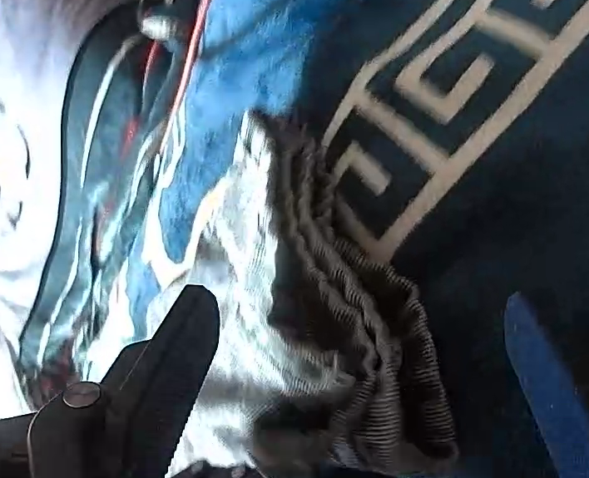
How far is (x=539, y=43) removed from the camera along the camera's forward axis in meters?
0.128

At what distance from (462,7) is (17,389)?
0.863 meters

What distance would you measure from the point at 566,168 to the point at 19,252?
2.220ft

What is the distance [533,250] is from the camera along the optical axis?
12.5 centimetres

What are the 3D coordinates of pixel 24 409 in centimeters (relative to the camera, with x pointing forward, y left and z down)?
(72.6, 44.4, 29.2)

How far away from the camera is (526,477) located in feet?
0.391

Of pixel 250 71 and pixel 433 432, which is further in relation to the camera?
pixel 250 71

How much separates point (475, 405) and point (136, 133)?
13.38 inches

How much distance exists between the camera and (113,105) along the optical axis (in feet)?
1.276

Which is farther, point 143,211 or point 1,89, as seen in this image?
point 1,89

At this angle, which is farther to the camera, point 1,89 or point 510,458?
point 1,89

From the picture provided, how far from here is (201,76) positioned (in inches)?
11.84

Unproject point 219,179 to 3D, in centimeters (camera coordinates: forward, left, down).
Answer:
(27.8, 4.1, -3.2)

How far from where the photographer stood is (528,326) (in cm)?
9.7

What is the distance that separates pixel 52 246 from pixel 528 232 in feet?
1.903

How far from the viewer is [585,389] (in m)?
0.075

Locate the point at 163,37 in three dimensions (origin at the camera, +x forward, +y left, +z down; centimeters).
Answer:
(35.0, 10.0, -14.5)

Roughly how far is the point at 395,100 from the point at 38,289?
0.622m

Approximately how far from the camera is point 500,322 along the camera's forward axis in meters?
0.131

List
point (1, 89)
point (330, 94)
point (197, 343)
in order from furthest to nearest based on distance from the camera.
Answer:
point (1, 89) → point (330, 94) → point (197, 343)

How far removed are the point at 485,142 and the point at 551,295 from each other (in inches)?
1.89

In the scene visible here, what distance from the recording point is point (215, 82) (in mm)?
282

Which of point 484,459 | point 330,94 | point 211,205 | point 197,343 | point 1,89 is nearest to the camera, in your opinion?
point 197,343
